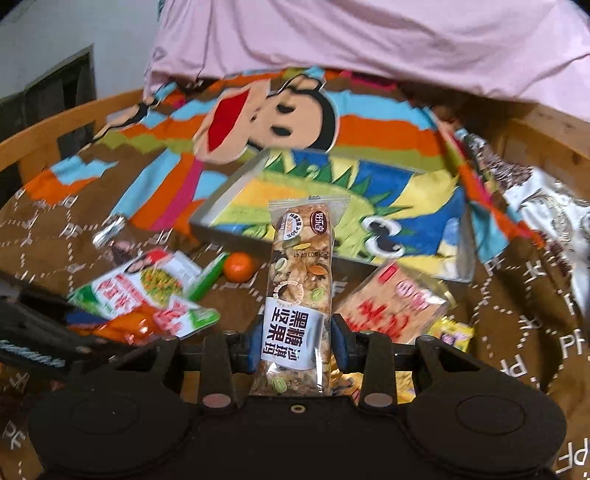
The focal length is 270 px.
Calculate the distance from the spot at pixel (160, 354) to the nut bar seen at (301, 291). Use cm.
Answer:
7.4 centimeters
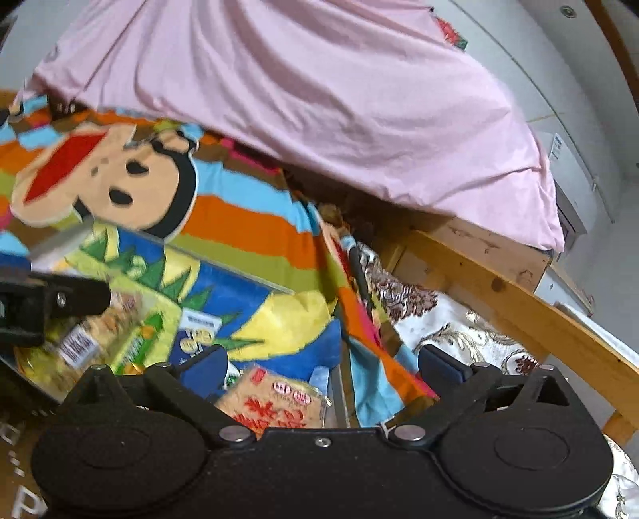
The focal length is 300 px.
Calculate the distance from the spot at pixel (485, 68) to the tan cracker pack seen at (276, 399). Use cm.
Answer:
89.3 centimeters
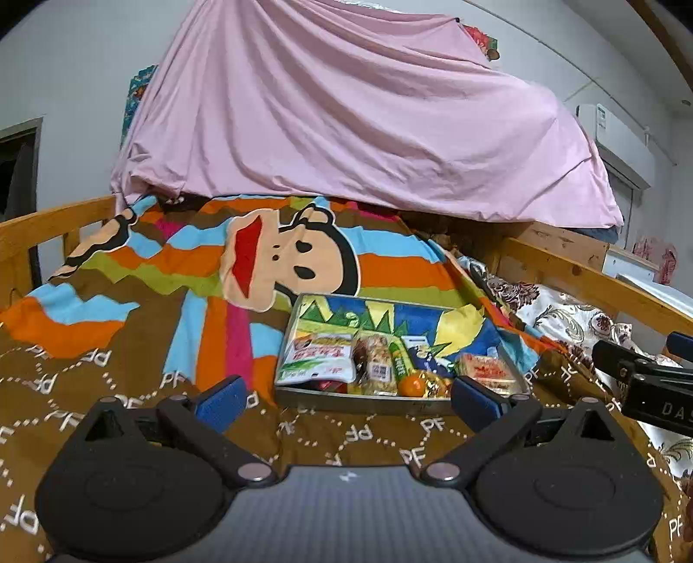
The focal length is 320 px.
Calculate the distance from the spot at pixel (183, 221) to the snack tray seen at (368, 405). Use cm.
Answer:
66.2 centimeters
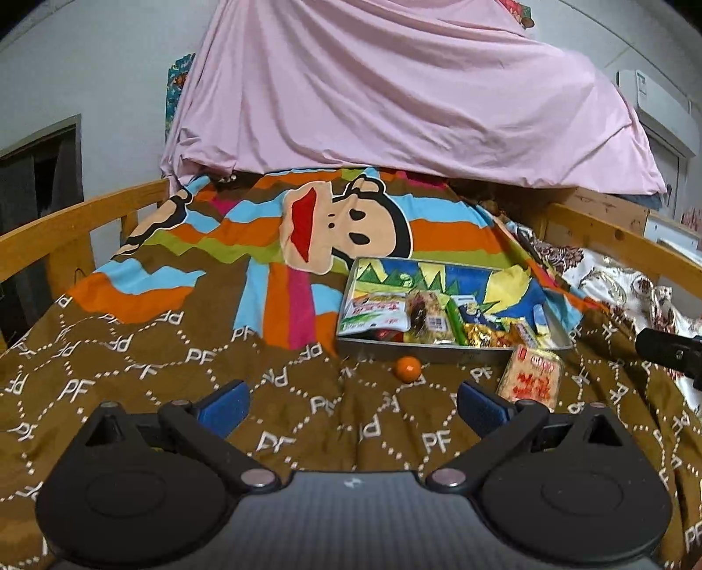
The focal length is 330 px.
Calculate the distance from the orange ball seen at (408, 367) to the snack tray seen at (439, 347). Use cm.
Answer:
5.5 centimeters
